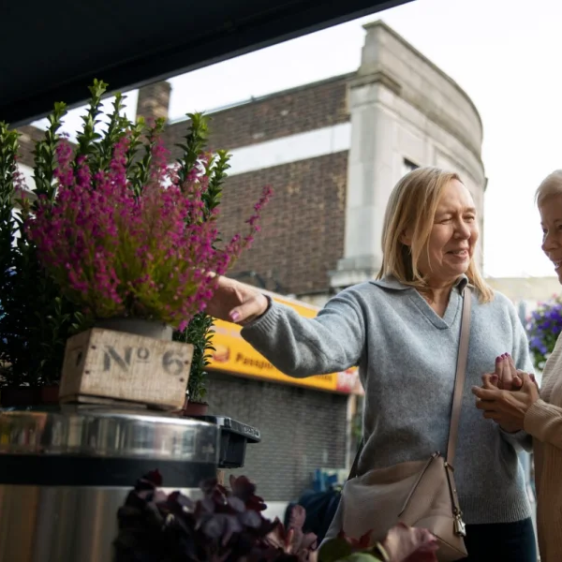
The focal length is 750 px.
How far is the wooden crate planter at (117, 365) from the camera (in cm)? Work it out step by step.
Edge pixels: (63, 362), (187, 382)
Real size ≈ 21.9 cm
Size in pixels = √((187 − 63)² + (382 − 362)²) = 126 px
Depth = focal length × real size ÷ size in pixels = 750 × 21.9 ÷ 126 = 130.4 cm
